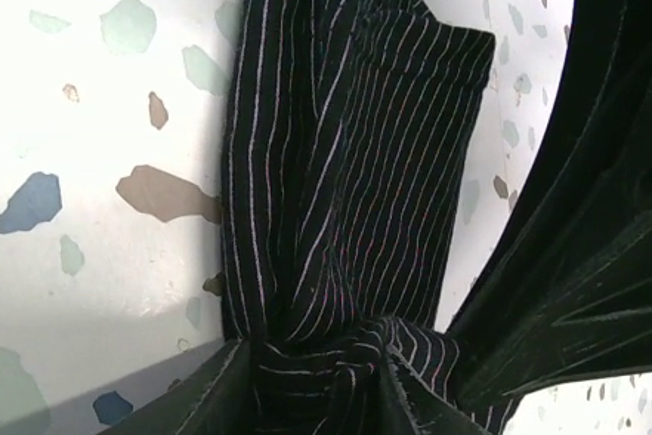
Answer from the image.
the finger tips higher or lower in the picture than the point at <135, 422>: higher
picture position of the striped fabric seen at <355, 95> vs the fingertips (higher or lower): higher
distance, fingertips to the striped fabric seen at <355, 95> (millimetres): 80
